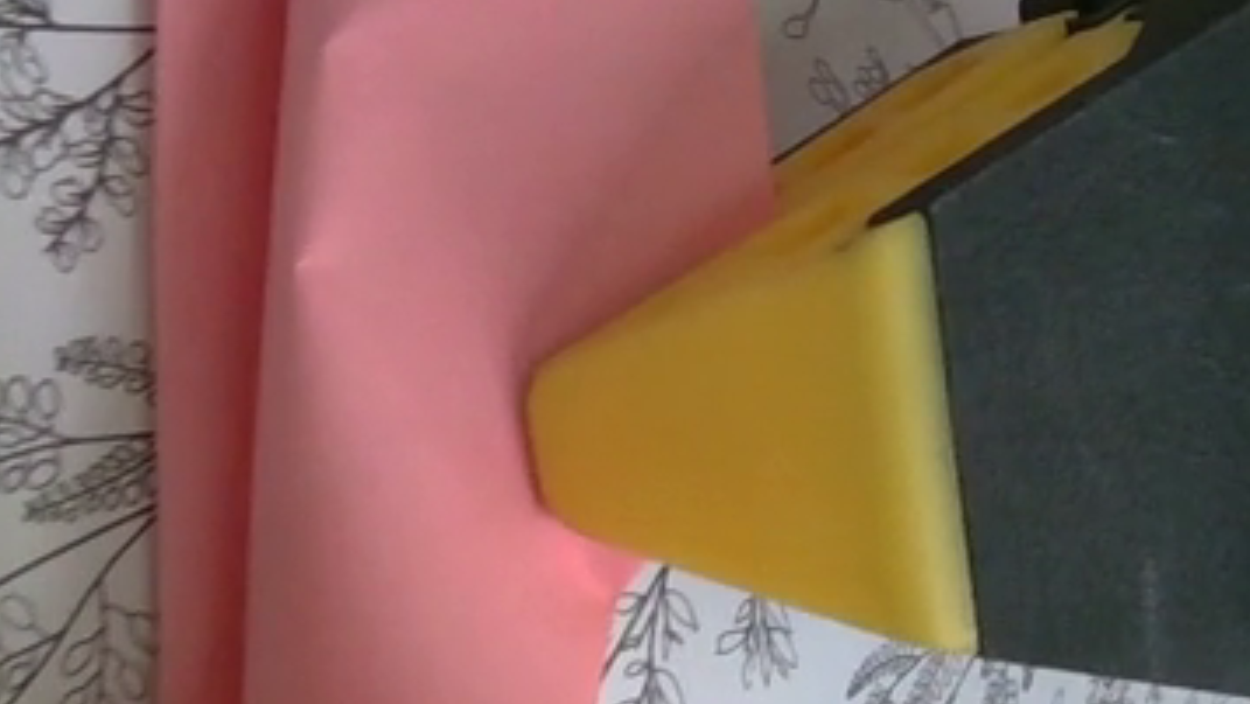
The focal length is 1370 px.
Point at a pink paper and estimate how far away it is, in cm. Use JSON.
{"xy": [519, 96], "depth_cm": 12.1}
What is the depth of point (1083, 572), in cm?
10.6
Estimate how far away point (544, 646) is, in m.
0.12
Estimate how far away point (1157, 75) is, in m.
0.10
